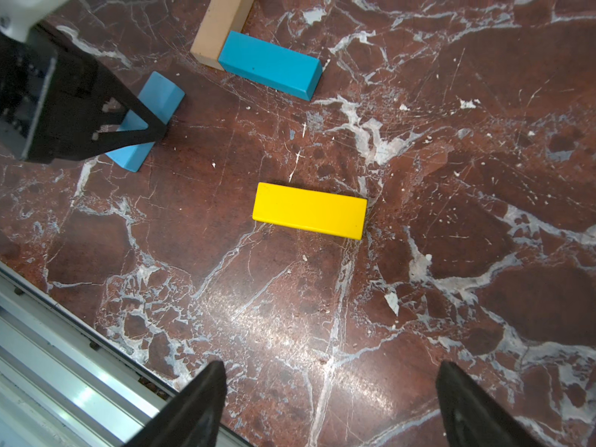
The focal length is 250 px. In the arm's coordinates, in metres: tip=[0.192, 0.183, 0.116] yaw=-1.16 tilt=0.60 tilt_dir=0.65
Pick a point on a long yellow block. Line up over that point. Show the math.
Long yellow block: at (329, 213)
Spot straight below the gripper: (354, 310)
Error right in the picture ≈ -0.018 m
Error up in the picture ≈ 0.071 m
Picture right, in the arm's axes = (cos(yaw), sin(yaw)) = (cos(-1.16), sin(-1.16)) = (0.399, -0.917)
Picture up, in the arm's axes = (-sin(yaw), cos(yaw)) = (0.917, 0.399)
Move = error right * picture right + error up * picture up = -0.018 * (0.399, -0.917) + 0.071 * (0.917, 0.399) = (0.058, 0.045) m
New position = tip + move = (0.192, 0.183) + (0.058, 0.045) = (0.250, 0.228) m
Length of the move = sqrt(0.058^2 + 0.045^2) = 0.073 m
Lined up already (within 0.02 m)? 0.073 >= 0.02, so no
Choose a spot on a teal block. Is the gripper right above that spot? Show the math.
Teal block: at (279, 68)
Spot straight below the gripper: (354, 310)
Error right in the picture ≈ -0.062 m
Error up in the picture ≈ 0.190 m
Picture right, in the arm's axes = (cos(yaw), sin(yaw)) = (cos(-1.16), sin(-1.16)) = (0.399, -0.917)
Picture up, in the arm's axes = (-sin(yaw), cos(yaw)) = (0.917, 0.399)
Move = error right * picture right + error up * picture up = -0.062 * (0.399, -0.917) + 0.190 * (0.917, 0.399) = (0.149, 0.133) m
New position = tip + move = (0.192, 0.183) + (0.149, 0.133) = (0.341, 0.316) m
Length of the move = sqrt(0.149^2 + 0.133^2) = 0.200 m
Lined up (within 0.02 m)? 0.200 >= 0.02, so no
